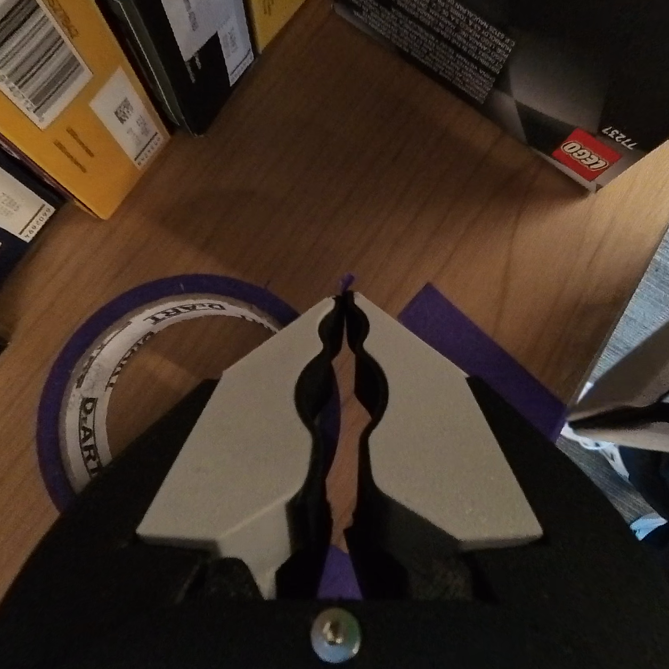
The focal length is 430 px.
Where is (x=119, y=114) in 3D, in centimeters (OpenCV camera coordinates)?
(-7.2, -7.3, 14.6)

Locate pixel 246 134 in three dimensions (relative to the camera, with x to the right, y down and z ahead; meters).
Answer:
(-0.037, -0.083, 0.181)

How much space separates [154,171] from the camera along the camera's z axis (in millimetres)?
177

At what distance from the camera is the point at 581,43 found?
0.132 metres

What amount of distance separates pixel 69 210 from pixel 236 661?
178 mm

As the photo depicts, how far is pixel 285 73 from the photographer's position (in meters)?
0.186

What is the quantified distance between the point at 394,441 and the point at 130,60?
0.490 feet

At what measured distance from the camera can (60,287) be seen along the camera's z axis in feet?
0.553

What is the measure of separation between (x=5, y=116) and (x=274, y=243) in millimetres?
88

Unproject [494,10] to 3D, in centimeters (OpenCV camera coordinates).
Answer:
(5.3, -10.7, 14.1)

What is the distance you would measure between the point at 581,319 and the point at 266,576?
6.24 inches

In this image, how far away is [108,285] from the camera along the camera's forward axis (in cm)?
16.9

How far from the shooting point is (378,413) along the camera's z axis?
0.095 m

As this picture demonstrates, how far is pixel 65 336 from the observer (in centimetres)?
16.6

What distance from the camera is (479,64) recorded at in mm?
161

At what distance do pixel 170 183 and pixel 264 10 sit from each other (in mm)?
77

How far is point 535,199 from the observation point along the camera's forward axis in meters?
0.181
